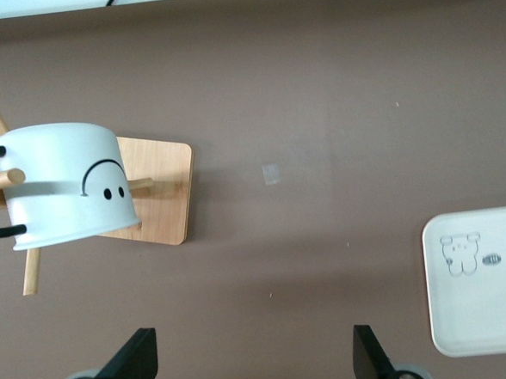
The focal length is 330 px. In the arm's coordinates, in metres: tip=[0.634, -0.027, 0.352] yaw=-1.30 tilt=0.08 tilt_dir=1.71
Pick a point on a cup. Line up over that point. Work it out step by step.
Cup: pixel (67, 183)
Spot straight below the gripper: (289, 229)
Error right in the picture ~ -0.152 m
Error up in the picture ~ 0.077 m
Picture right, in the arm's axes = (cos(yaw), sin(yaw)) = (cos(-1.30), sin(-1.30)) = (0.267, -0.964)
Picture up, in the arm's axes = (-sin(yaw), cos(yaw)) = (0.964, 0.267)
Move = error right * picture right + error up * picture up = -0.152 * (0.267, -0.964) + 0.077 * (0.964, 0.267) = (0.034, 0.167) m
New position = tip + move = (0.634, -0.027) + (0.034, 0.167) = (0.668, 0.140) m
Distance to move = sqrt(0.034**2 + 0.167**2) = 0.170 m
Lined up before moving (within 0.02 m)? 0.170 >= 0.02, so no
